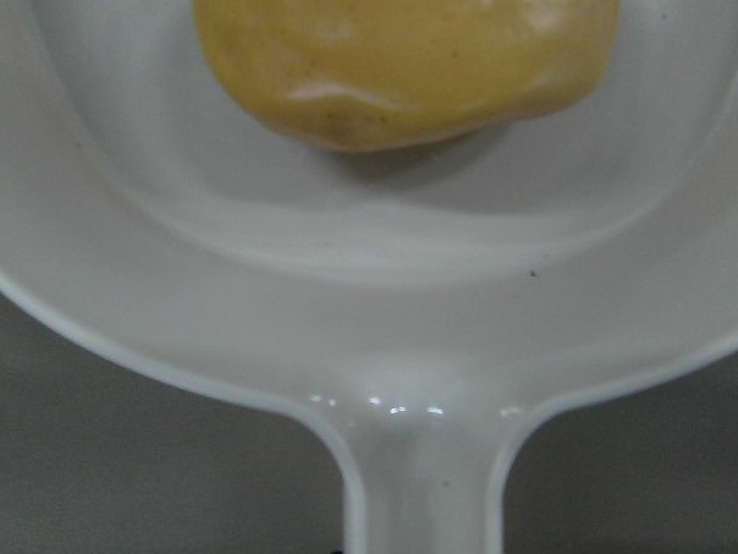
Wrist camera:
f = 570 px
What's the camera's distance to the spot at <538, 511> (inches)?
7.8 inches

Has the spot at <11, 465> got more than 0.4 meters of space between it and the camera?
No

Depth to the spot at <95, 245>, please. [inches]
5.4 inches

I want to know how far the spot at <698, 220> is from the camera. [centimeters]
15.2 centimeters

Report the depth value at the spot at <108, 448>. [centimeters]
17.7 centimeters

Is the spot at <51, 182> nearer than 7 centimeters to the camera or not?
No

